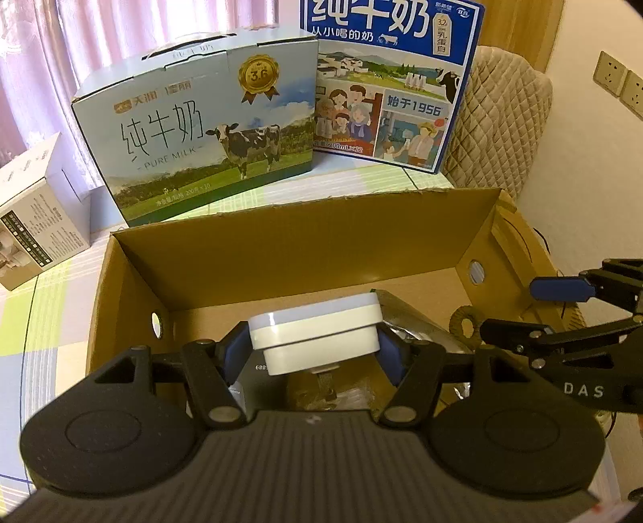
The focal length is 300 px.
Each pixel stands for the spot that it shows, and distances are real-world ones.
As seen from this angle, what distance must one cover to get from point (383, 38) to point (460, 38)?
0.322 ft

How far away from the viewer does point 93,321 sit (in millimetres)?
145

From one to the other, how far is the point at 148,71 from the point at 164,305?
0.235m

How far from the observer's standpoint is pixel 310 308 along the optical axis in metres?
0.123

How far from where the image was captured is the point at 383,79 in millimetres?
338

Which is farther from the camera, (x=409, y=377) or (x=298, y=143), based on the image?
(x=298, y=143)

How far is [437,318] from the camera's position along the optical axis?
11.56 inches

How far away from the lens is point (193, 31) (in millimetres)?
848

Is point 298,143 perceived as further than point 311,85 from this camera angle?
Yes

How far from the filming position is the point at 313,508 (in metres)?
0.035

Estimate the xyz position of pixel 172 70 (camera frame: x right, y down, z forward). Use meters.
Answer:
(-0.138, -0.180, 0.227)

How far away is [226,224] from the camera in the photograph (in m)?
0.205

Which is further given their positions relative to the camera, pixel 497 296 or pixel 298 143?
pixel 298 143

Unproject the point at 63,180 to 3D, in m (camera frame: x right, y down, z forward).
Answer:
(-0.330, -0.100, 0.284)

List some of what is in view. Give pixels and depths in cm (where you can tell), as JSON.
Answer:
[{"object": "small white carton", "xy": [36, 225]}, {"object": "dark blue milk carton", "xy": [394, 81], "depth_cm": 33.6}, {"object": "table", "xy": [48, 306]}, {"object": "cow", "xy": [246, 144], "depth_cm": 34.1}, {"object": "open cardboard box", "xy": [281, 250], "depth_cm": 24.2}]

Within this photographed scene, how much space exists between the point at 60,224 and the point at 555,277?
516mm

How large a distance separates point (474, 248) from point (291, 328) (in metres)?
0.249

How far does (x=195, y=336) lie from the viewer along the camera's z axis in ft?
0.899
